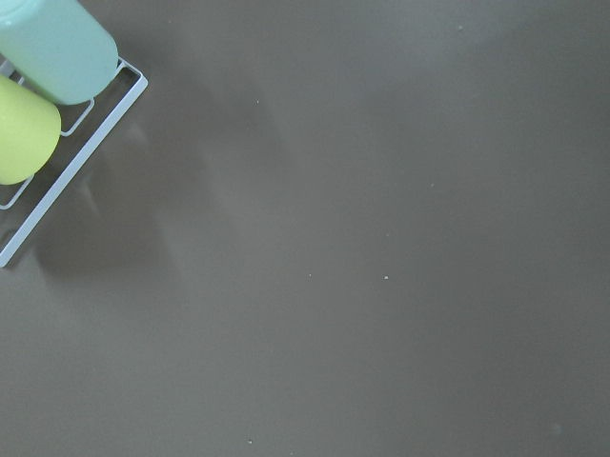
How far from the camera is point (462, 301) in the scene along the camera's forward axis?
0.387 meters

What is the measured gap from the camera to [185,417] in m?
0.378

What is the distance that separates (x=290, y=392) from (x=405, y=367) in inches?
3.97

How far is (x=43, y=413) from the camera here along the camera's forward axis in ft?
1.256

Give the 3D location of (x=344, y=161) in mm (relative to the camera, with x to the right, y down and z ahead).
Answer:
(37, -65, 414)

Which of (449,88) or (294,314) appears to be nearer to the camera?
(294,314)

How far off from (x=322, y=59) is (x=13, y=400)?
42.1cm

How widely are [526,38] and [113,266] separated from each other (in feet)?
1.471

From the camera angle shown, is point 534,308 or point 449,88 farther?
point 449,88

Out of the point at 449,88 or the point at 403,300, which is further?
the point at 449,88

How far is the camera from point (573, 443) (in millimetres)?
363

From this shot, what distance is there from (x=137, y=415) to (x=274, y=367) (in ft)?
0.408

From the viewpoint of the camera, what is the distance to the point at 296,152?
418 millimetres

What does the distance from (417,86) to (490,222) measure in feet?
0.479

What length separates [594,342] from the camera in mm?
377

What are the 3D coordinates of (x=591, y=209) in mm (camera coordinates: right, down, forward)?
(257, -19, 398)

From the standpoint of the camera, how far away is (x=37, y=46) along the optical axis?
29.8cm

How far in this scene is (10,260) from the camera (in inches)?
16.11

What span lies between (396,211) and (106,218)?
0.269m

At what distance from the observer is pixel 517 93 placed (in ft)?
1.378

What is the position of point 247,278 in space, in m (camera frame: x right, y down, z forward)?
(-0.052, 0.043, 0.398)
